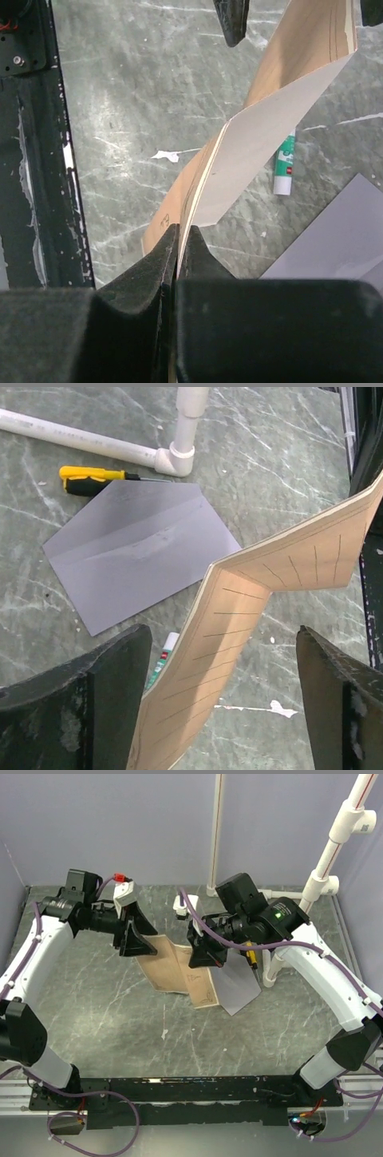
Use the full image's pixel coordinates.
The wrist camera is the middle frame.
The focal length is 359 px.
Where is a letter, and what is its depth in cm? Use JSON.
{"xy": [284, 558], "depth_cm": 15.1}
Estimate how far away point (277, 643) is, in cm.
44.8
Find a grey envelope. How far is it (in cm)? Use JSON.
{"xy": [136, 552], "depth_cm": 44.8}
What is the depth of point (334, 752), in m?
0.091
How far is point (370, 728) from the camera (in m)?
0.068
